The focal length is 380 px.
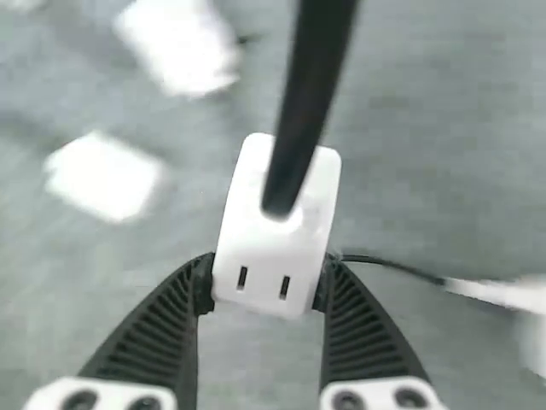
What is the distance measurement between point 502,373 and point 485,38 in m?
0.183

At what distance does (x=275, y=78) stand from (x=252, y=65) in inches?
0.60

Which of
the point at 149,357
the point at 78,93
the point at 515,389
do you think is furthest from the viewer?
the point at 78,93

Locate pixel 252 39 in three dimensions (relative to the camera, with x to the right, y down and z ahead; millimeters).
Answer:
(-17, -95, 222)

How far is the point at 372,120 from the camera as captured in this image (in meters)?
0.215

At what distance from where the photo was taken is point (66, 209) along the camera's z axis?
21.8 centimetres

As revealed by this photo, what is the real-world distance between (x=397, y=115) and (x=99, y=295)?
19.4 centimetres

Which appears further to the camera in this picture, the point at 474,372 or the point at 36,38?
the point at 36,38

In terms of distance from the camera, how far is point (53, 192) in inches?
8.64

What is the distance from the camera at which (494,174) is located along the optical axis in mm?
211

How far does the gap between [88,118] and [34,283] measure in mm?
98

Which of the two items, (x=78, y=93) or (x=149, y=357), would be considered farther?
(x=78, y=93)

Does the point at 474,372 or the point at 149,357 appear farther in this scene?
the point at 474,372

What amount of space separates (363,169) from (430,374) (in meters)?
0.115

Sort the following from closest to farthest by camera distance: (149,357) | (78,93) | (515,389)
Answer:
(149,357) → (515,389) → (78,93)

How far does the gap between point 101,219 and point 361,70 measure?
0.554ft

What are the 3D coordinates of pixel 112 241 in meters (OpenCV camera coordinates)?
(-0.095, 0.020, 0.216)

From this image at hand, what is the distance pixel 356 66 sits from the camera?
21.8 centimetres

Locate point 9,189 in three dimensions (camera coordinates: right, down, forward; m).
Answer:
(-0.156, -0.009, 0.221)

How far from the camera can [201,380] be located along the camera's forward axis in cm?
20.9

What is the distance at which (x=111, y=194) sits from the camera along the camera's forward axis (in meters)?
0.218

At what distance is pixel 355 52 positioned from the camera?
0.219 metres

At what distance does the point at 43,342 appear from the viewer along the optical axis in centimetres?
21.3
